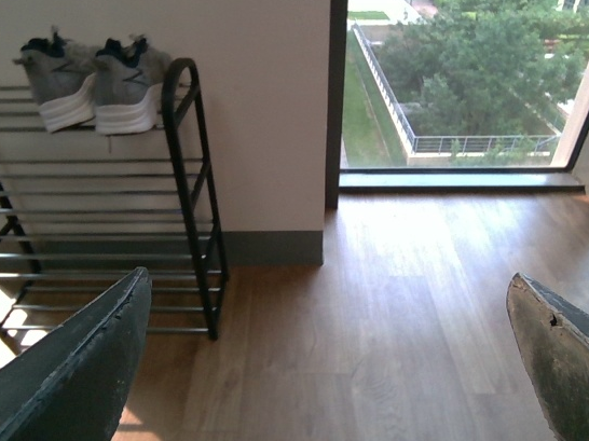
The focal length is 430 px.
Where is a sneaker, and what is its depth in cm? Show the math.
Position in the image: (129, 74)
Edges: (130, 133), (133, 40)
Apparent span = √((133 - 130)² + (133 - 40)²) = 93 px
True span ≈ 15.1 cm
Distance from the camera = focal length · true span / apparent span = 430 · 15.1 / 93 = 69.8 cm
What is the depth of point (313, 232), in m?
1.04
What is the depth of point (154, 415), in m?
0.79
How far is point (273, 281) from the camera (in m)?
1.07
